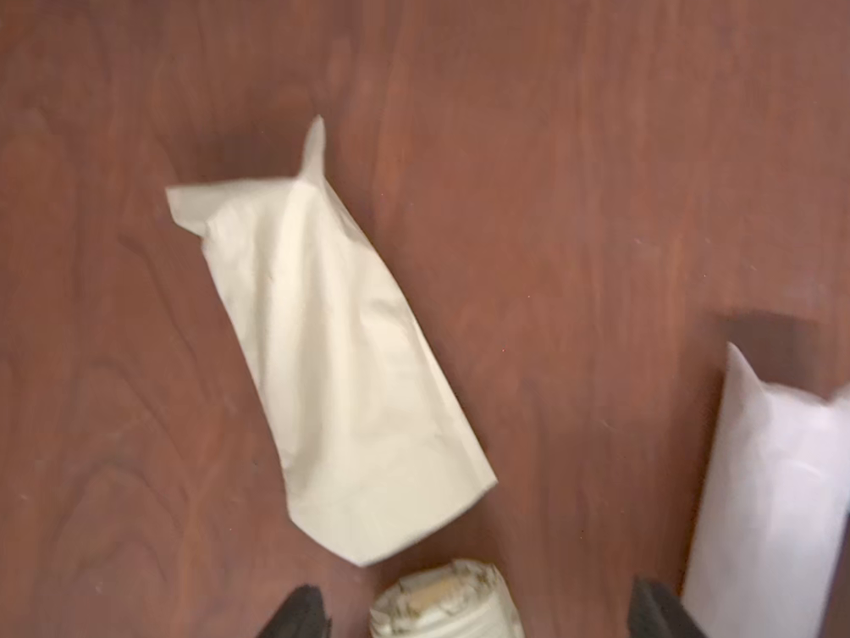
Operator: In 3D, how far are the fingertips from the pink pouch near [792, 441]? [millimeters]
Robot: 219 mm
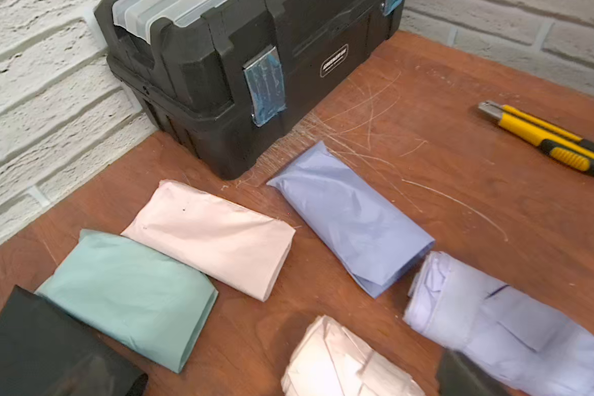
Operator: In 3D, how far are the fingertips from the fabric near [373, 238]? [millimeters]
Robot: 257 mm
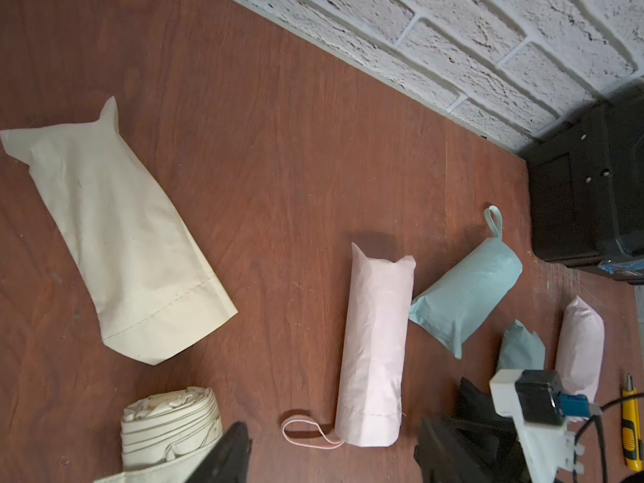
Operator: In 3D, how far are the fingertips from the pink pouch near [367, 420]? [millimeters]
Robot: 190 mm
